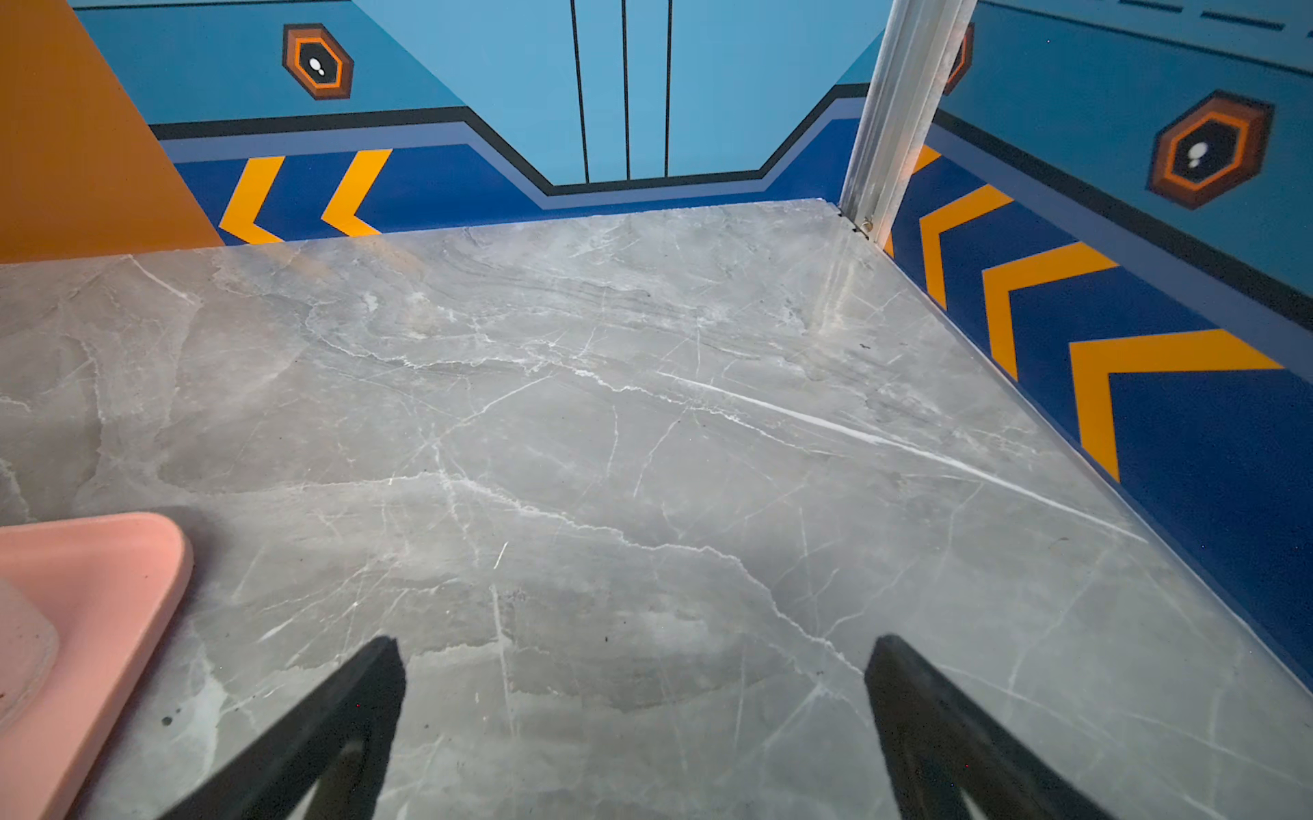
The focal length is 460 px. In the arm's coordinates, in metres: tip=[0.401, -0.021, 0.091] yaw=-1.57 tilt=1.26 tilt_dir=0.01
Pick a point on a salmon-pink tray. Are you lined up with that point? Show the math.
Salmon-pink tray: at (102, 573)
Where the gripper would land if it went straight down: (646, 753)
Error right in the picture: about -0.219 m
Error up in the picture: about 0.051 m
Picture right, in the arm's axes = (cos(yaw), sin(yaw)) = (cos(-1.57), sin(-1.57)) = (0.001, -1.000)
Picture up, in the arm's axes = (-sin(yaw), cos(yaw)) = (1.000, 0.001)
Move = error right * picture right + error up * picture up = -0.219 * (0.001, -1.000) + 0.051 * (1.000, 0.001) = (0.051, 0.219) m
New position = tip + move = (0.401, -0.021) + (0.051, 0.219) = (0.452, 0.198) m
Length of the move = sqrt(0.051^2 + 0.219^2) = 0.225 m
Lined up (within 0.02 m)? 0.225 >= 0.02, so no
